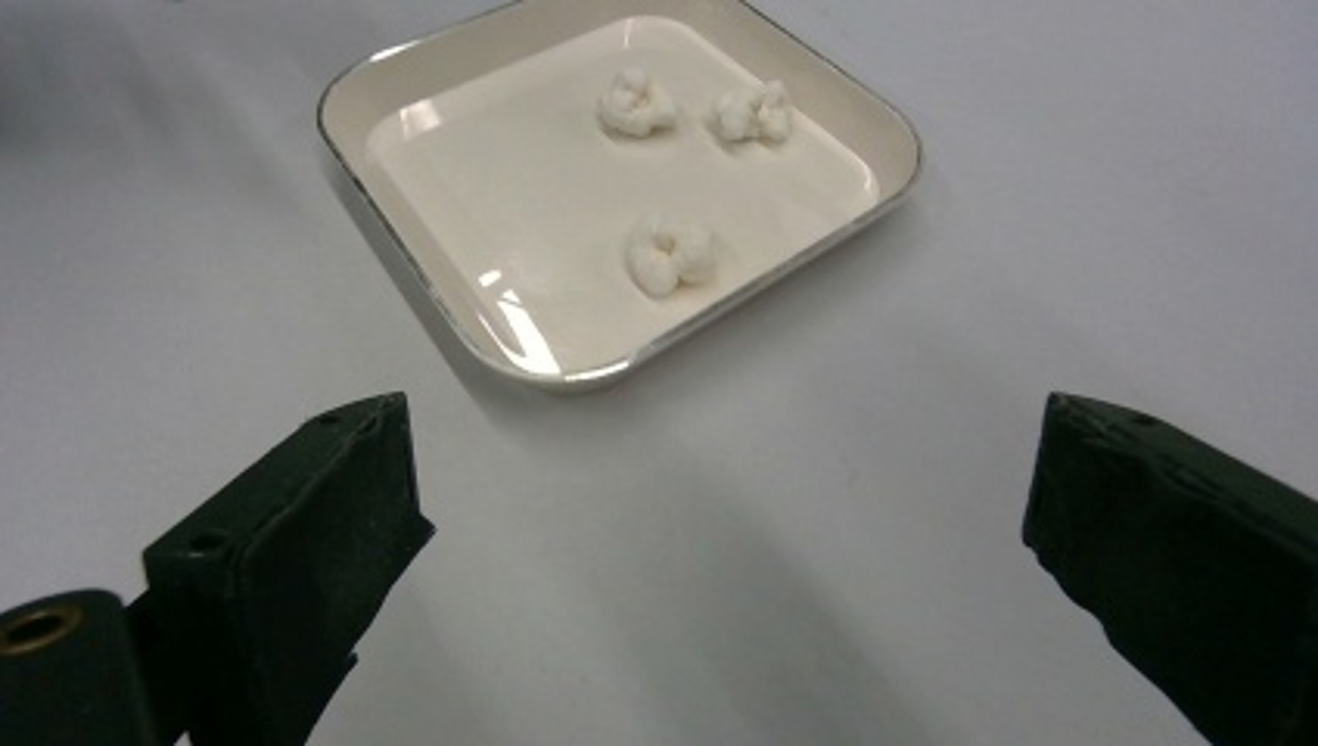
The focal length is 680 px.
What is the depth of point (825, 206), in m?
0.210
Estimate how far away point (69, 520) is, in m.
0.158
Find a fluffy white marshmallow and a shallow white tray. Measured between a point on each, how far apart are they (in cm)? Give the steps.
Fluffy white marshmallow: pixel (638, 110), depth ≈ 22.0 cm
Shallow white tray: pixel (511, 194), depth ≈ 21.4 cm
Offset across the image ≈ 5.0 cm
Depth offset = 22.0 − 21.4 = 0.6 cm
Straight-line distance = √(offset across the image² + depth offset²) = √(5.0² + 0.6²) = 5.0 cm
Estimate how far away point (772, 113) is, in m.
0.220
